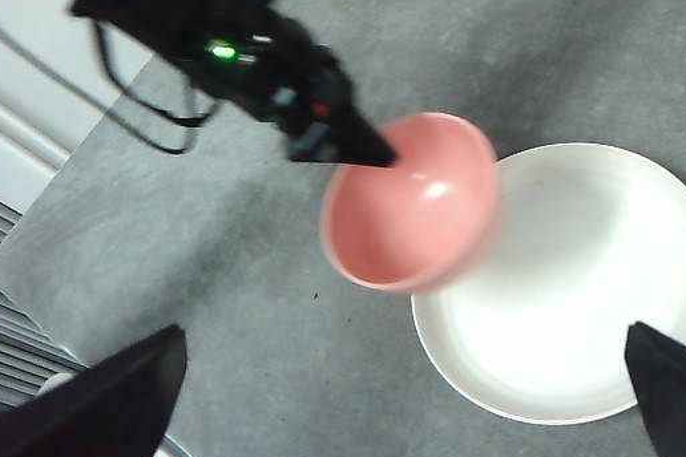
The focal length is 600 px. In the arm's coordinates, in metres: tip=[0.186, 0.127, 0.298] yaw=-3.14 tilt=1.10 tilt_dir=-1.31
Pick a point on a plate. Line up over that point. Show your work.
Plate: pixel (568, 279)
Spot straight below the gripper: below the picture
Error right in the picture ~ -0.008 m
Error up in the picture ~ 0.158 m
Picture right, in the arm's axes = (cos(yaw), sin(yaw)) = (cos(-3.14), sin(-3.14)) = (-1.000, -0.002)
Picture up, in the arm's axes = (-sin(yaw), cos(yaw)) = (0.002, -1.000)
Move = error right * picture right + error up * picture up = -0.008 * (-1.000, -0.002) + 0.158 * (0.002, -1.000) = (0.008, -0.158) m
Goal = tip + move = (0.186, 0.127) + (0.008, -0.158) = (0.194, -0.031) m
Length of the move = sqrt(0.008**2 + (-0.158)**2) = 0.158 m
Lined up before moving (within 0.02 m)? 0.158 >= 0.02, so no
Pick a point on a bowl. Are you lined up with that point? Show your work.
Bowl: pixel (408, 222)
Spot straight below the gripper: below the picture
Error right in the picture ~ -0.104 m
Error up in the picture ~ 0.203 m
Picture right, in the arm's axes = (cos(yaw), sin(yaw)) = (cos(-3.14), sin(-3.14)) = (-1.000, -0.002)
Picture up, in the arm's axes = (-sin(yaw), cos(yaw)) = (0.002, -1.000)
Move = error right * picture right + error up * picture up = -0.104 * (-1.000, -0.002) + 0.203 * (0.002, -1.000) = (0.104, -0.203) m
Goal = tip + move = (0.186, 0.127) + (0.104, -0.203) = (0.290, -0.076) m
Length of the move = sqrt(0.104**2 + (-0.203)**2) = 0.228 m
Lined up (within 0.02 m)? 0.228 >= 0.02, so no
